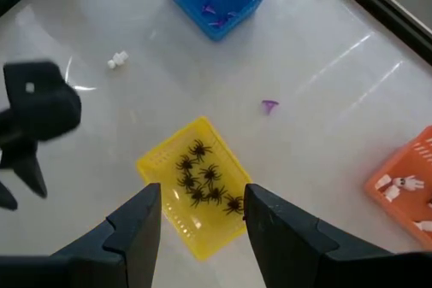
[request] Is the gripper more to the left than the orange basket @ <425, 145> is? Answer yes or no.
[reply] Yes
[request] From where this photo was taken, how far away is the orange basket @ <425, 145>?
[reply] Around 36.4 centimetres
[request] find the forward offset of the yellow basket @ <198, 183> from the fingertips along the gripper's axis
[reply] Around 26.9 centimetres
